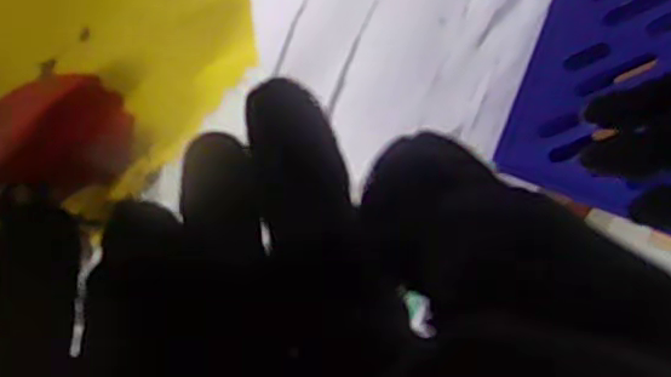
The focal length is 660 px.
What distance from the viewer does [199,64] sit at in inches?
6.51

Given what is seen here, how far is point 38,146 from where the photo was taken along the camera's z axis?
0.421 ft

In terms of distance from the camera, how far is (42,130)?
0.127 m

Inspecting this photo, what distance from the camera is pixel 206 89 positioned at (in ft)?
0.562
